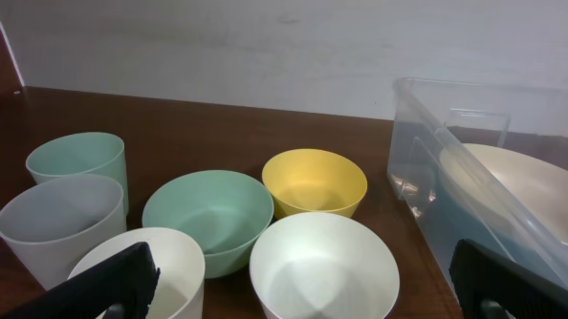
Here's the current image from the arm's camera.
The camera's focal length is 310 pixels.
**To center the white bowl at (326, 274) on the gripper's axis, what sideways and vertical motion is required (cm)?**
right: 1.8 / down: 16.0

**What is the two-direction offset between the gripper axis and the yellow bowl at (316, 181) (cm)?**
right: 1.2 / down: 14.8

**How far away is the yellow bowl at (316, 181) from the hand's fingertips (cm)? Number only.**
31.5

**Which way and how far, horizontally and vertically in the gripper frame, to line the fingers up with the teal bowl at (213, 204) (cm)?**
left: 10.5 / down: 13.9

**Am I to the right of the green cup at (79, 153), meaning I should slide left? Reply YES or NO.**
YES

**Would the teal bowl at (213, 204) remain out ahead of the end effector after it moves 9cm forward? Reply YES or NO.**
YES

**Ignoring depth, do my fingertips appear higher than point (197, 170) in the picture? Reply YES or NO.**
NO

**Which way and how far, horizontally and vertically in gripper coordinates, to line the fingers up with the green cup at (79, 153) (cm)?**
left: 22.8 / down: 6.8

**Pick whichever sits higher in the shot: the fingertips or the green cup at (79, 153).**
the green cup at (79, 153)

